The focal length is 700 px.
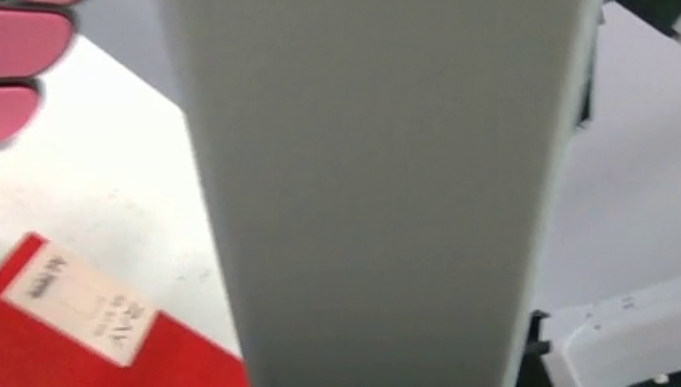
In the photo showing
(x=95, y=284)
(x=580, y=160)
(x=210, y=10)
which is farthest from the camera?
(x=580, y=160)

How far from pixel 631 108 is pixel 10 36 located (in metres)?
0.578

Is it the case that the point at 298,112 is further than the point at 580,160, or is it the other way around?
the point at 580,160

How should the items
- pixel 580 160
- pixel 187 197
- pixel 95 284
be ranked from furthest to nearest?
pixel 580 160, pixel 187 197, pixel 95 284

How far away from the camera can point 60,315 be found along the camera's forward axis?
42.1cm

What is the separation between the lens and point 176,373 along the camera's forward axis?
44.2 centimetres

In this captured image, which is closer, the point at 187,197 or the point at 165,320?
the point at 165,320

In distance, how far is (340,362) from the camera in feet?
0.202

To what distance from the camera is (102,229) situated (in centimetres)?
52.5

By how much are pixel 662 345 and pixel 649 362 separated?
1.5 centimetres

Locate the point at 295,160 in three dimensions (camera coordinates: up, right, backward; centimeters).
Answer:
(0.2, -0.3, -5.1)

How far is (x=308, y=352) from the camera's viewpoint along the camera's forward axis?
61 millimetres

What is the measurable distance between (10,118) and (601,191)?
59.0 cm

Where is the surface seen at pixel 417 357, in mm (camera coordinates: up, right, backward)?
(-15, 7, -61)

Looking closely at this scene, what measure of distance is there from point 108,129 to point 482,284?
23.88 inches

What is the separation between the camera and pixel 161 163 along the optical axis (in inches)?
24.96

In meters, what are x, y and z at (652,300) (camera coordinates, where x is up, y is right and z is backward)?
(-0.074, 0.219, -0.471)

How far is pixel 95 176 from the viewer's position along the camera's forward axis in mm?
565

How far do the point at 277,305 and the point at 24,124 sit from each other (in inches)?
20.30

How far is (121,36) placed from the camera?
2.499 feet

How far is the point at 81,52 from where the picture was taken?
0.689 metres

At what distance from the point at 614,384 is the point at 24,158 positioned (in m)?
0.458

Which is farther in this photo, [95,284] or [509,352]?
[95,284]
